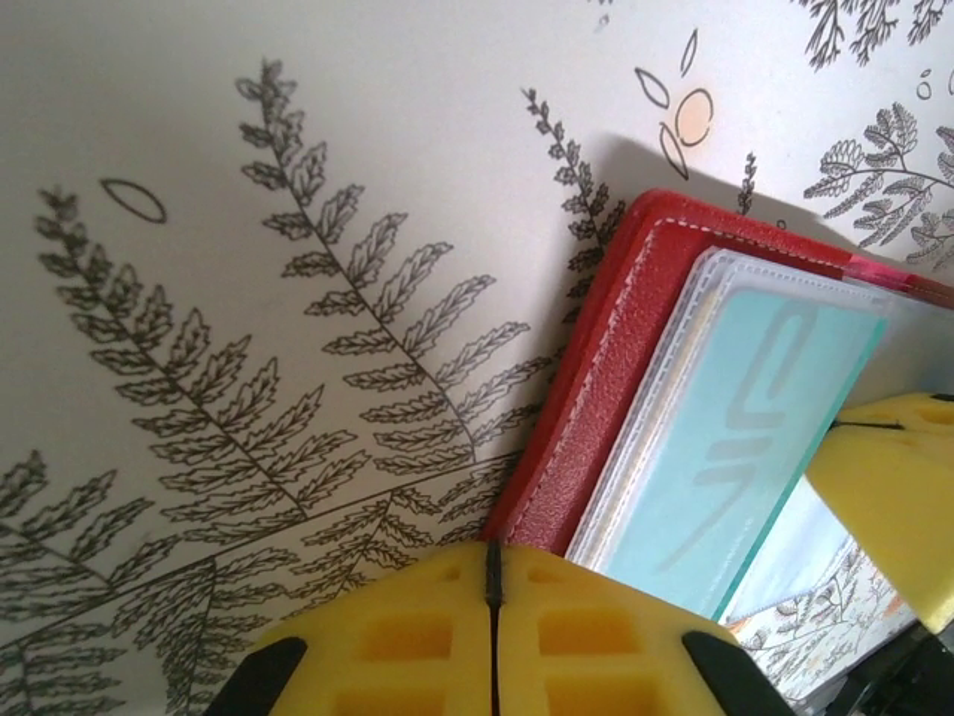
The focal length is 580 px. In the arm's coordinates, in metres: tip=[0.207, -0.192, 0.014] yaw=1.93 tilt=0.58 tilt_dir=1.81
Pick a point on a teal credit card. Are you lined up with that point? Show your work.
Teal credit card: at (780, 364)
Where the gripper would land: (481, 557)
Offset right in the picture ≈ 0.051 m
Offset up in the picture ≈ 0.026 m
Picture right, in the arm's axes = (cos(yaw), sin(yaw)) = (cos(1.93), sin(1.93)) = (-0.352, 0.936)
Picture up, in the arm's axes = (-sin(yaw), cos(yaw)) = (-0.936, -0.352)
Move = offset right × picture right + offset up × picture up = 0.051 × (-0.352, 0.936) + 0.026 × (-0.936, -0.352) = (-0.042, 0.039) m
Target = tip + move = (0.207, -0.192) + (-0.042, 0.039) = (0.165, -0.153) m
Length of the move = √((-0.042)² + 0.039²) = 0.057 m
Lined up (within 0.02 m)? 0.057 ≥ 0.02, so no
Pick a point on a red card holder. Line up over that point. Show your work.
Red card holder: at (664, 231)
Where the gripper would land: (481, 557)
Offset right in the picture ≈ 0.023 m
Offset up in the picture ≈ 0.053 m
Picture right, in the arm's axes = (cos(yaw), sin(yaw)) = (cos(1.93), sin(1.93)) = (-0.352, 0.936)
Picture up, in the arm's axes = (-sin(yaw), cos(yaw)) = (-0.936, -0.352)
Move = offset right × picture right + offset up × picture up = 0.023 × (-0.352, 0.936) + 0.053 × (-0.936, -0.352) = (-0.058, 0.003) m
Target = tip + move = (0.207, -0.192) + (-0.058, 0.003) = (0.149, -0.189) m
Length of the move = √((-0.058)² + 0.003²) = 0.058 m
Lined up already (within 0.02 m)? 0.058 ≥ 0.02, so no
